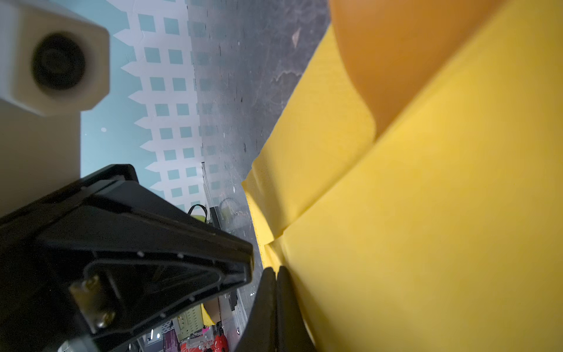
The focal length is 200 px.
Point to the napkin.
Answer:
[427, 213]

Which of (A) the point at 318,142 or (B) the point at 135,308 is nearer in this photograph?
(A) the point at 318,142

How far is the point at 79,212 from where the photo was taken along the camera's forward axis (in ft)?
0.271

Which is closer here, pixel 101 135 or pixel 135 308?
pixel 135 308

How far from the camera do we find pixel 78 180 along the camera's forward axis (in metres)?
0.110

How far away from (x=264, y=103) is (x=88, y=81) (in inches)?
2.92

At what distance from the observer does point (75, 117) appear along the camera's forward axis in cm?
9.3

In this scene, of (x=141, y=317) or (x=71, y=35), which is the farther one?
(x=141, y=317)

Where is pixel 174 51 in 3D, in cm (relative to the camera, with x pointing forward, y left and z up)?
(48.9, 25.4, 27.1)

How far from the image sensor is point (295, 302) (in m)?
0.071

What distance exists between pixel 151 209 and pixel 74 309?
44 mm

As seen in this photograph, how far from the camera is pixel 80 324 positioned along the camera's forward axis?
0.083 m

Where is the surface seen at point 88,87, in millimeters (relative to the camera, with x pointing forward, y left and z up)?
(77, 74, 30)

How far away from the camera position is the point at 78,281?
0.255 ft

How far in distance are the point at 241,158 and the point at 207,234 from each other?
0.274 ft

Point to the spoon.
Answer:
(396, 60)

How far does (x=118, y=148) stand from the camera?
1.686ft

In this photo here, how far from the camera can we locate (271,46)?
9.2cm

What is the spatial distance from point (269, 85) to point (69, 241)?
0.101m
